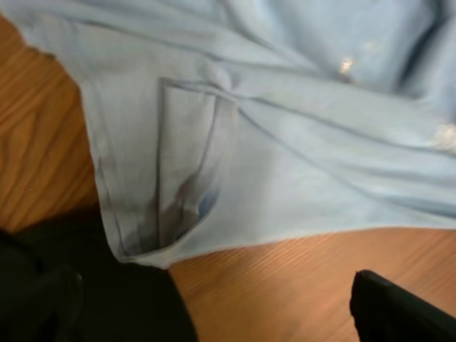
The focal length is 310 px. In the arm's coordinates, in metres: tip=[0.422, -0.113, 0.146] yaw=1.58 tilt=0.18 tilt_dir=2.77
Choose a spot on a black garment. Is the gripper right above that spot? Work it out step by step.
Black garment: at (1, 284)
Where the gripper would land: (202, 161)
Gap right in the image: about -0.157 m
Gap up in the image: about -0.094 m
Image right, in the arm's axes = (cos(yaw), sin(yaw)) = (cos(1.58), sin(1.58)) = (-0.009, 1.000)
Image up, in the arm's axes = (-sin(yaw), cos(yaw)) = (-1.000, -0.009)
Move = gap right * image right + gap up * image up = -0.157 * (-0.009, 1.000) + (-0.094) * (-1.000, -0.009) = (0.095, -0.156) m
New position = tip + move = (0.422, -0.113) + (0.095, -0.156) = (0.517, -0.269) m
Length of the move = sqrt(0.095^2 + (-0.156)^2) = 0.183 m
Lined up (within 0.02 m)? 0.183 >= 0.02, so no
